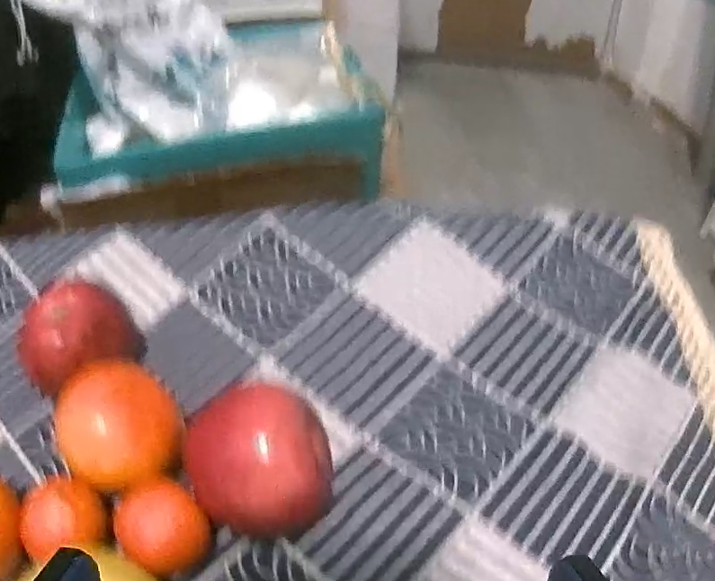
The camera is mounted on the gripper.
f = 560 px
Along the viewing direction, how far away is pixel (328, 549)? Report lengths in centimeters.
24.6 centimeters

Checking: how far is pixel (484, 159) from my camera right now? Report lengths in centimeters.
121.9 centimeters

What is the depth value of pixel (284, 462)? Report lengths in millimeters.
213 millimeters

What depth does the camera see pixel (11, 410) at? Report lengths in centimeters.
28.6 centimeters

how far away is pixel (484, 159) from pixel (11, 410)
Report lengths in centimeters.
111.9 centimeters

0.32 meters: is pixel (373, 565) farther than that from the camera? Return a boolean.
false

